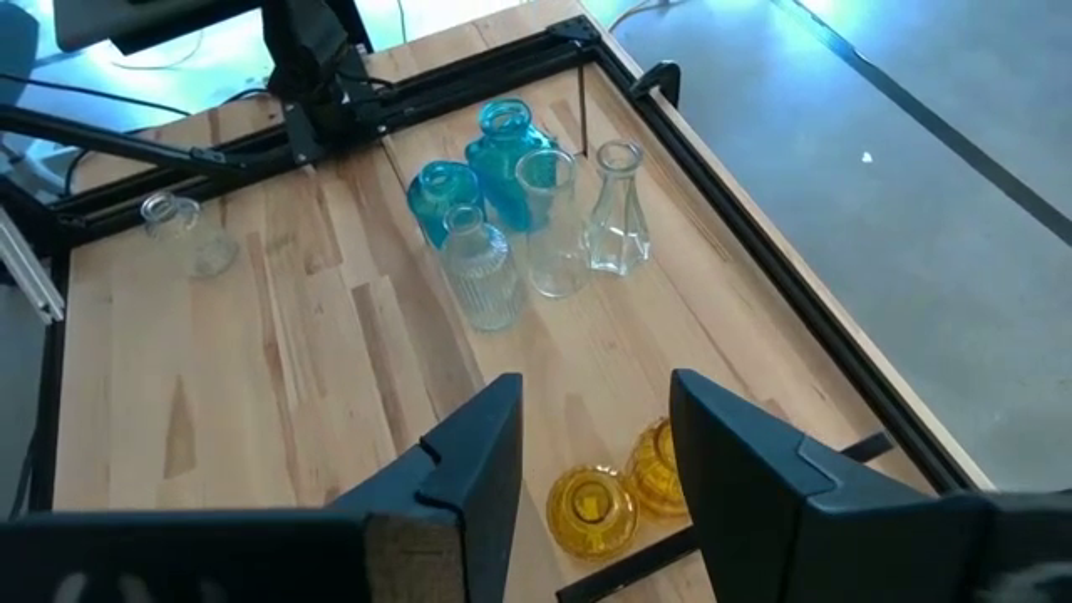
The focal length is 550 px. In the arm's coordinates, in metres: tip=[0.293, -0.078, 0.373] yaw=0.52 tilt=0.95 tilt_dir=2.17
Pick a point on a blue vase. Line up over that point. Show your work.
Blue vase: pixel (511, 136)
Spot straight below the gripper: (612, 589)
Offset right in the picture ≈ -0.066 m
Offset up in the picture ≈ 0.339 m
Picture right, in the arm's axes = (cos(yaw), sin(yaw)) = (cos(0.52), sin(0.52)) = (0.868, 0.497)
Picture up, in the arm's axes = (-sin(yaw), cos(yaw)) = (-0.497, 0.868)
Move = offset right × picture right + offset up × picture up = -0.066 × (0.868, 0.497) + 0.339 × (-0.497, 0.868) = (-0.226, 0.261) m
Target = tip + move = (0.293, -0.078) + (-0.226, 0.261) = (0.067, 0.183) m
Length of the move = √((-0.226)² + 0.261²) = 0.345 m
Already lined up (within 0.02 m)? 0.345 ≥ 0.02, so no
